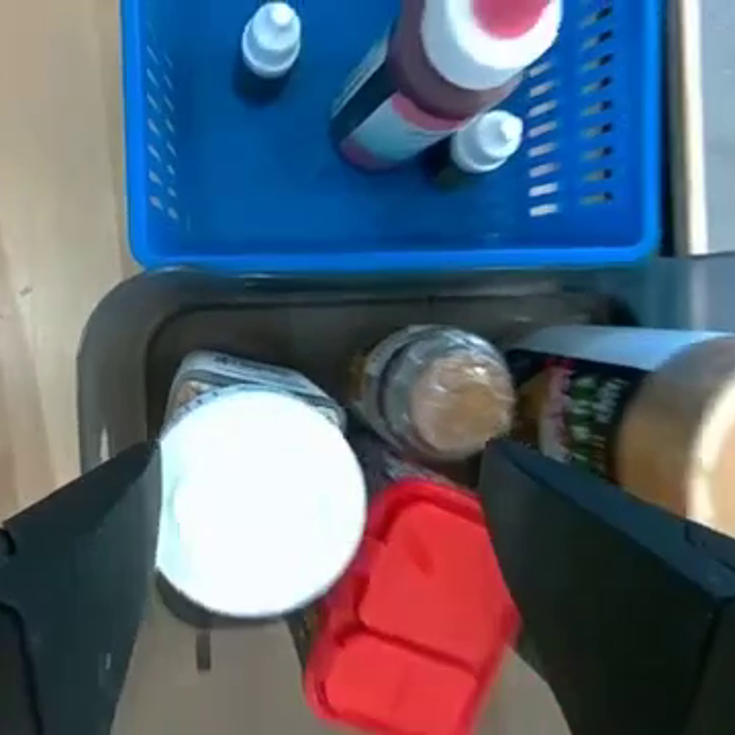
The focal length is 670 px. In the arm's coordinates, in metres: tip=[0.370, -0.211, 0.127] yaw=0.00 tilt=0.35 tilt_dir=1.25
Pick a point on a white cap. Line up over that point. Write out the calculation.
White cap: at (262, 503)
Spot straight below the gripper: (316, 456)
Offset right in the image ≈ -0.010 m
Offset up in the image ≈ -0.009 m
Image right, in the arm's axes = (cos(yaw), sin(yaw)) = (cos(0.00), sin(0.00)) = (1.000, 0.000)
Image up, in the arm's axes = (-sin(yaw), cos(yaw)) = (0.000, 1.000)
Move = offset right × image right + offset up × image up = -0.010 × (1.000, 0.000) + (-0.009) × (0.000, 1.000) = (-0.010, -0.009) m
Target = tip + move = (0.370, -0.211) + (-0.010, -0.009) = (0.360, -0.220) m
Distance to move = √((-0.010)² + (-0.009)²) = 0.013 m
Lined up before moving (within 0.02 m)? 0.013 < 0.02, so yes
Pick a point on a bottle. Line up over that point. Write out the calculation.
Bottle: at (270, 37)
Spot straight below the gripper: (316, 456)
Offset right in the image ≈ -0.002 m
Offset up in the image ≈ 0.109 m
Image right, in the arm's axes = (cos(yaw), sin(yaw)) = (cos(0.00), sin(0.00)) = (1.000, 0.000)
Image up, in the arm's axes = (-sin(yaw), cos(yaw)) = (0.000, 1.000)
Move = offset right × image right + offset up × image up = -0.002 × (1.000, 0.000) + 0.109 × (0.000, 1.000) = (-0.002, 0.109) m
Target = tip + move = (0.370, -0.211) + (-0.002, 0.109) = (0.368, -0.102) m
Distance to move = √((-0.002)² + 0.109²) = 0.109 m
Lined up before moving (within 0.02 m)? 0.109 ≥ 0.02, so no
